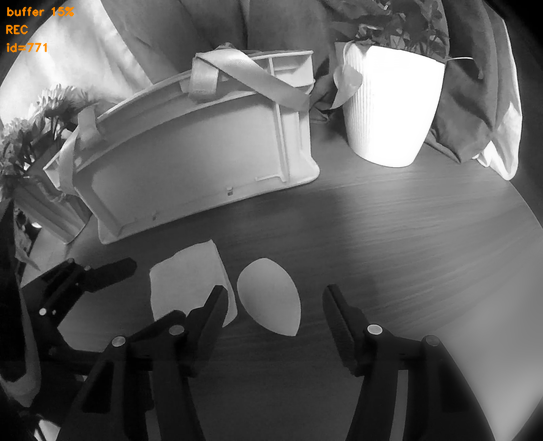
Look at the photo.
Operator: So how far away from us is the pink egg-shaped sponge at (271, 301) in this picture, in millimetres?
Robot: Roughly 126 mm.
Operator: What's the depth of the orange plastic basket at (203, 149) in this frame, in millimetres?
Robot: Roughly 172 mm.
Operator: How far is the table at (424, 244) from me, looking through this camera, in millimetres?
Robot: Roughly 162 mm.
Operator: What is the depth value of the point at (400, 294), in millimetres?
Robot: Roughly 139 mm.
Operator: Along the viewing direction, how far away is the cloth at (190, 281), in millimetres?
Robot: Roughly 166 mm.
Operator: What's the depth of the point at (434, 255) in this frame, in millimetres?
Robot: Roughly 153 mm.
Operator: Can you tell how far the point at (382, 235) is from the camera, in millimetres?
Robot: Roughly 176 mm.
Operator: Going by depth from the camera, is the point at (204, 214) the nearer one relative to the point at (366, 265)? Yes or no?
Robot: No.
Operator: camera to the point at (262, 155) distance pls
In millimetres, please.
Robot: Roughly 194 mm.
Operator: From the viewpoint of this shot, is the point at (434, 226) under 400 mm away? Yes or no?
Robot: Yes.
